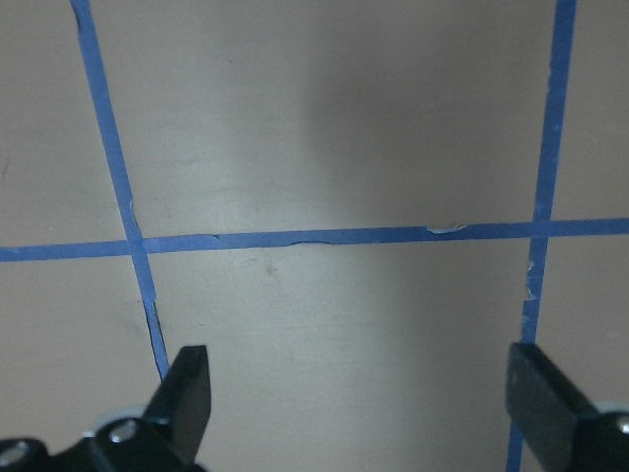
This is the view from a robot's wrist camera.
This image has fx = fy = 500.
Along the viewing direction, how far away is pixel (318, 122)? Round it. Don't use digits.
twenty-seven centimetres
What's the distance from my viewpoint to pixel (568, 124)? Round it. Don't use digits.
twenty-six centimetres
Identify whichever of pixel (239, 78) and pixel (111, 312) lies farther from the camera.
pixel (111, 312)
How far into the scene is pixel (533, 279), counting from the camera? Round it. Don't use digits.
twenty-nine centimetres
So is pixel (292, 153) further from the camera than 20 centimetres, would you say?
yep
Could you estimate how far pixel (1, 23) is from the camera? Round it. Don't use digits.
twenty-six centimetres
